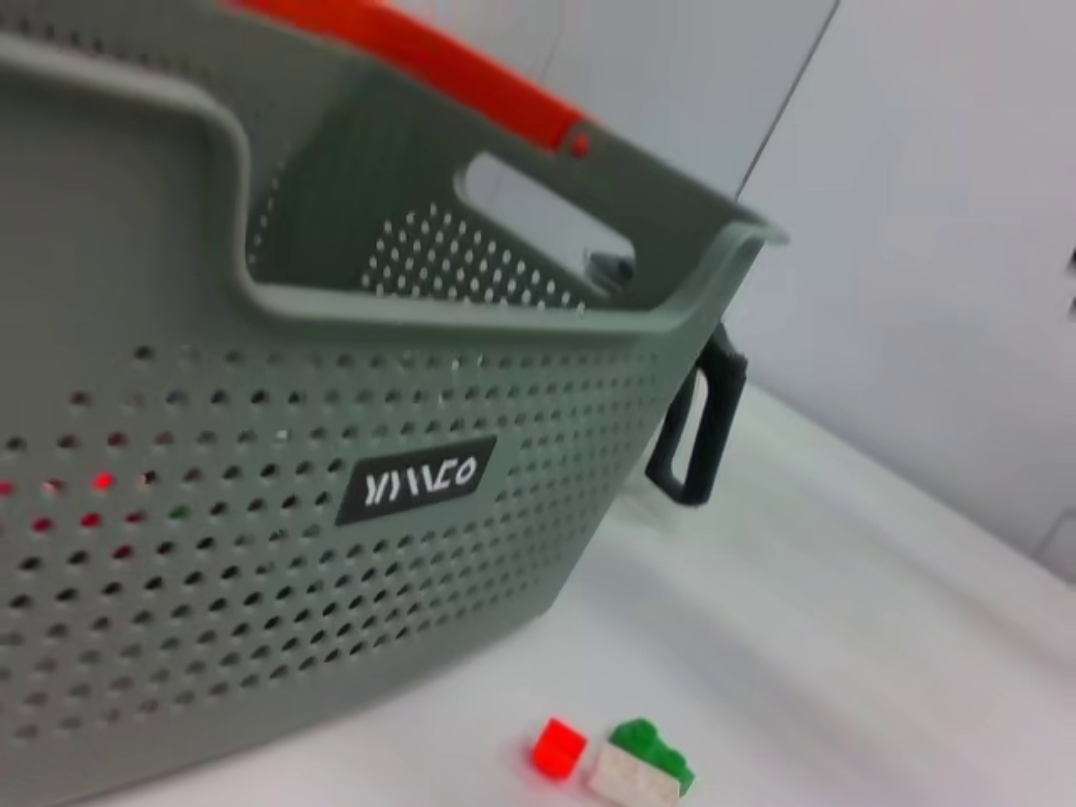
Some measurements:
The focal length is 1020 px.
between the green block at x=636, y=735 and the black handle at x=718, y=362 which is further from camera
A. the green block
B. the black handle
B
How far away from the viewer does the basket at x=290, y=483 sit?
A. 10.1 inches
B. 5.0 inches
A
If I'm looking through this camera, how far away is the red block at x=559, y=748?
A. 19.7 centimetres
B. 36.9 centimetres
B
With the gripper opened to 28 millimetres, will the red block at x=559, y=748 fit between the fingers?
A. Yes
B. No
A
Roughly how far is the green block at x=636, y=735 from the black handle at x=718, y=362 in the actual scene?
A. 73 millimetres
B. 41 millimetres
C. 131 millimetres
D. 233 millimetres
D
